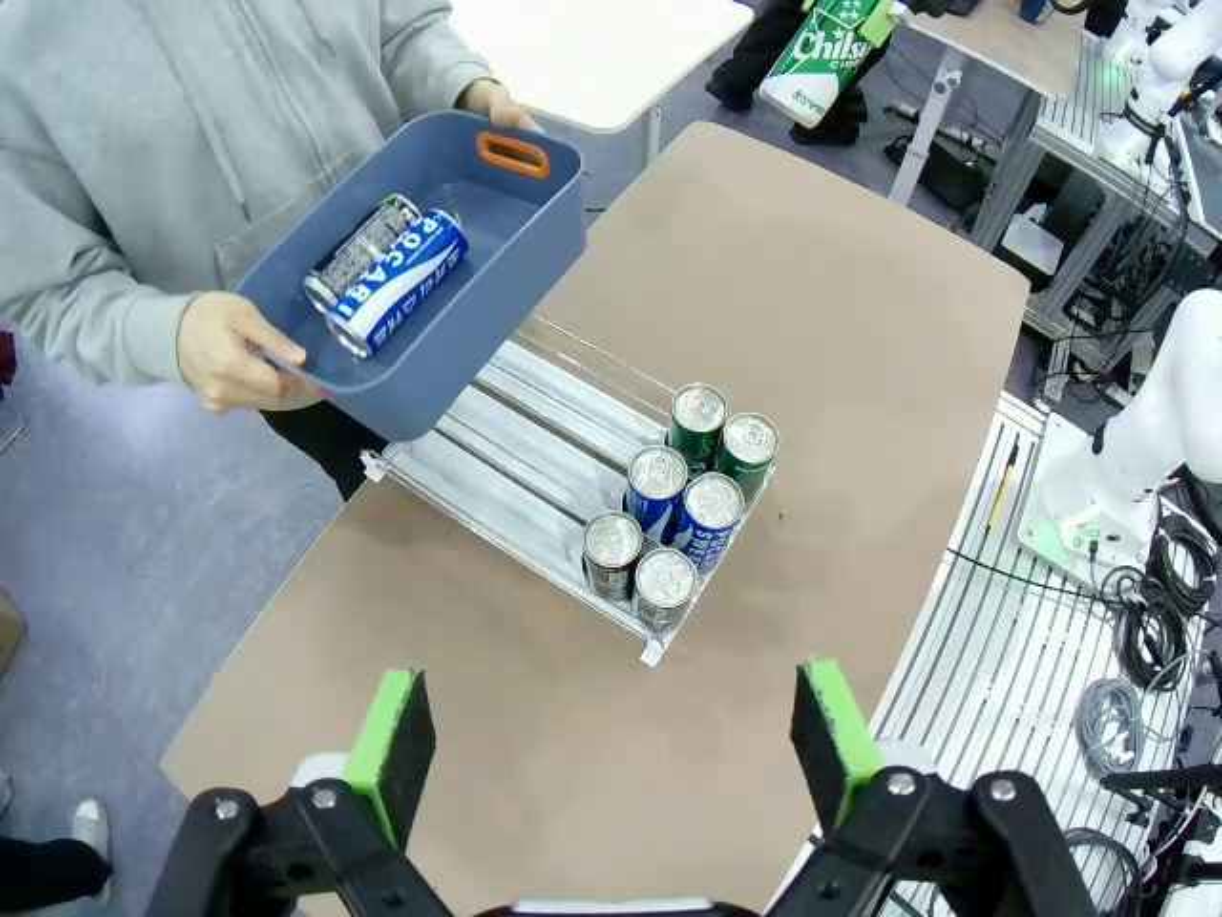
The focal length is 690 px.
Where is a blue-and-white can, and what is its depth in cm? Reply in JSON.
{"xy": [711, 516], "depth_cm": 57.5}
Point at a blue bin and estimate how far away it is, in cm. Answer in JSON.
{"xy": [506, 182], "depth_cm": 59.6}
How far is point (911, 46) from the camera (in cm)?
279.0
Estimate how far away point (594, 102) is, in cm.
105.3
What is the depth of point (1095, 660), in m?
0.780
